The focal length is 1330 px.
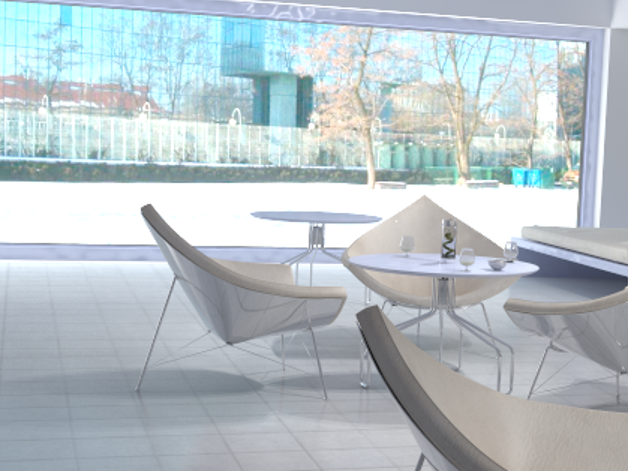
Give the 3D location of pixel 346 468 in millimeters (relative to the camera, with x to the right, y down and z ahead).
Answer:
(107, 758, 4316)

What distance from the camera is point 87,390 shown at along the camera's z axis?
548cm

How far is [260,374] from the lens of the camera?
592 centimetres

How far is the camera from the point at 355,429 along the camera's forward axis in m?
4.88

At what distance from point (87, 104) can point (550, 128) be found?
430cm

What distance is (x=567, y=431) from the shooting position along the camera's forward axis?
117 inches

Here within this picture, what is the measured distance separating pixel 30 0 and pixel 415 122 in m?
3.85

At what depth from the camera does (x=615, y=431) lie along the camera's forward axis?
2.98 meters

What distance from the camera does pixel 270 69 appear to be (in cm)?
1212

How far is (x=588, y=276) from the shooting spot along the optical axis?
1033 centimetres

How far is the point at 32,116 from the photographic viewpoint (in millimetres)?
11753

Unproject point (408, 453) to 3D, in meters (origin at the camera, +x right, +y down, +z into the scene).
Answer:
(0.32, 0.75, 4.53)

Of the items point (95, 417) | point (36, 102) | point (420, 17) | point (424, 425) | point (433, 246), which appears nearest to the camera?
point (424, 425)

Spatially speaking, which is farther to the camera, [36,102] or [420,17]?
[36,102]

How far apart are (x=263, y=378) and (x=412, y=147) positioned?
6.90 metres

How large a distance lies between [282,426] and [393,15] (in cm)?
627

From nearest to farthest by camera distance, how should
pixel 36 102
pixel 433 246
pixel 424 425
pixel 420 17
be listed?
pixel 424 425, pixel 433 246, pixel 420 17, pixel 36 102

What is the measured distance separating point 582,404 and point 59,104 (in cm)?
738

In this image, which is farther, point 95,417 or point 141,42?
point 141,42

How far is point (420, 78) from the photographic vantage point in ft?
40.7

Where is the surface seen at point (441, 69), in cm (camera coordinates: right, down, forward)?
(119, -155, 1245)

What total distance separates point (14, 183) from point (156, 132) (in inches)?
50.1

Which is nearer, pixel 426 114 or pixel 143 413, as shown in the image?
pixel 143 413
